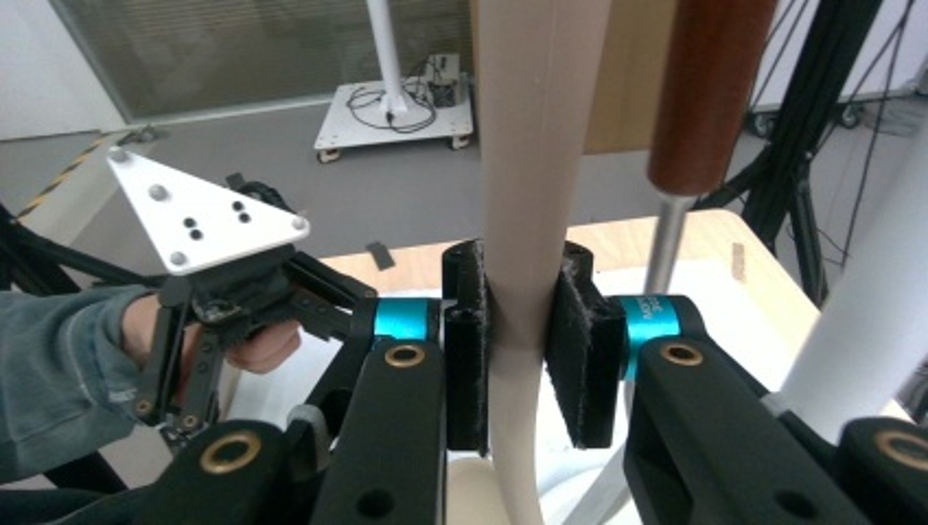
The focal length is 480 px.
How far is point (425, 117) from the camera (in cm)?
208.1
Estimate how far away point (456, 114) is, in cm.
207.6
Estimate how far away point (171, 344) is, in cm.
24.0
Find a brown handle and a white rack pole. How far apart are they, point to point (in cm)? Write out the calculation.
Brown handle: at (721, 27), depth ≈ 8.7 cm
White rack pole: at (865, 351), depth ≈ 9.6 cm
Gap across the image ≈ 7.1 cm
Depth gap = 9.6 - 8.7 = 0.9 cm
Total distance = √(gap across the image² + depth gap²) = √(7.1² + 0.9²) = 7.2 cm
